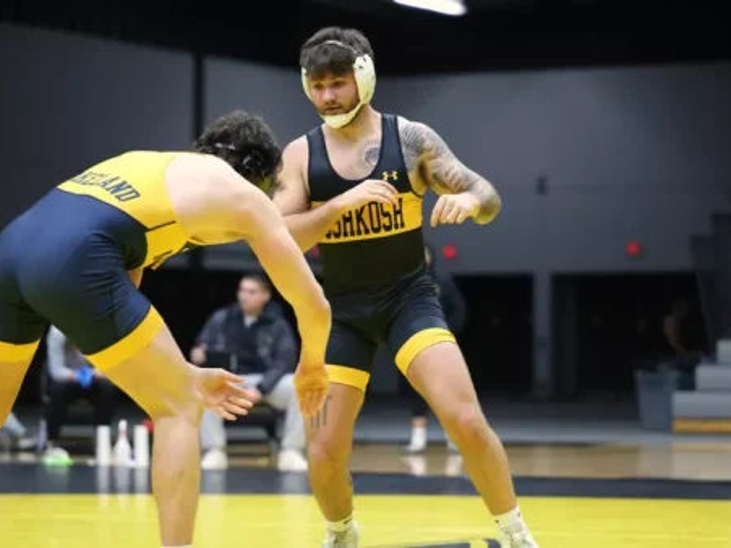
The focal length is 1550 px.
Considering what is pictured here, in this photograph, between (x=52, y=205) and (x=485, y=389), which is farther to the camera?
(x=485, y=389)

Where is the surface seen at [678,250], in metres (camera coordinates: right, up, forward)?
(4.09, 0.31, 20.24)

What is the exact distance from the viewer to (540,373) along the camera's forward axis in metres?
21.7

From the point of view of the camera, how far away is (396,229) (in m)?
5.12

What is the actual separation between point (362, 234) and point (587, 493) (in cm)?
311

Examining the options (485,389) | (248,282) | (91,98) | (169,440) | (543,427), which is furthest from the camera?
(485,389)

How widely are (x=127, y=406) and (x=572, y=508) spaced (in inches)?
558

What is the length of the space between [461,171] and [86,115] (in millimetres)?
13583

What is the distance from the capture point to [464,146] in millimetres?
21042

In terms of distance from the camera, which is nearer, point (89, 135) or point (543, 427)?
point (543, 427)

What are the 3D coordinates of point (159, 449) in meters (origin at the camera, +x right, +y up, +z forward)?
(-0.53, -0.45, 3.98)

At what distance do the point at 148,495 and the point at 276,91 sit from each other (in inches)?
521

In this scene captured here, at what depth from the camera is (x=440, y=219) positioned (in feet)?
15.5

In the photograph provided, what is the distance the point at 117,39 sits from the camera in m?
18.3

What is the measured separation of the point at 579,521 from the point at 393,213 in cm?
195

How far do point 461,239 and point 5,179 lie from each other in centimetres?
671

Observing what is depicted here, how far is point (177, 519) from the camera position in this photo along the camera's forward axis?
3904mm

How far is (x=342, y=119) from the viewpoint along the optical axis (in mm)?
5102

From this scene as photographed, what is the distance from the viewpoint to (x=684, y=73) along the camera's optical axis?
20.1 m

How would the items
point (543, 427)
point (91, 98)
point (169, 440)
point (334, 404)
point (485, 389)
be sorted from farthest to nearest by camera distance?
point (485, 389) > point (91, 98) > point (543, 427) > point (334, 404) > point (169, 440)

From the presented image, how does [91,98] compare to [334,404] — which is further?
[91,98]

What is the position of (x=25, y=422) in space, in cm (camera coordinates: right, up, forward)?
(-358, -156, 1631)

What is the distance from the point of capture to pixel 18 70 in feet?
56.9
